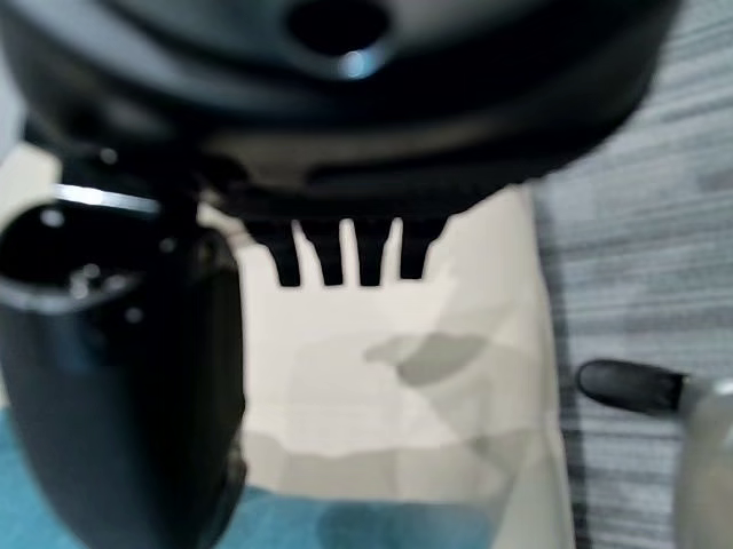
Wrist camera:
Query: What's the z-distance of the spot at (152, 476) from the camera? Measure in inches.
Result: 2.6
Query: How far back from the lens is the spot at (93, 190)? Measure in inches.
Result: 2.4
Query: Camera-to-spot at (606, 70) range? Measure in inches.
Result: 1.9
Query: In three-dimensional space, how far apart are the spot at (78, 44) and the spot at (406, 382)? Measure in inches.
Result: 10.8
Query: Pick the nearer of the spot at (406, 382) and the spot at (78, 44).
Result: spot at (78, 44)
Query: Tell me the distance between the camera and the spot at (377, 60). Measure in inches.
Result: 1.8
